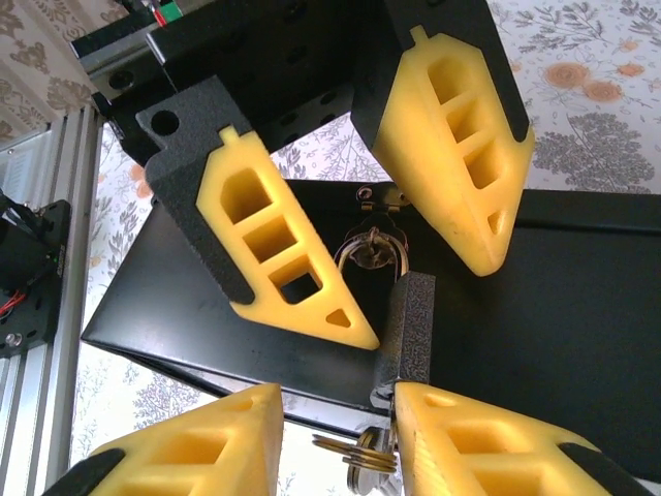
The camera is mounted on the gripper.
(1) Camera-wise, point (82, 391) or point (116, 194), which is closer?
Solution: Point (82, 391).
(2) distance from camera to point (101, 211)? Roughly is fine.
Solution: 0.49 metres.
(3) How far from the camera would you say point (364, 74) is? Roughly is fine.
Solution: 0.12 metres.
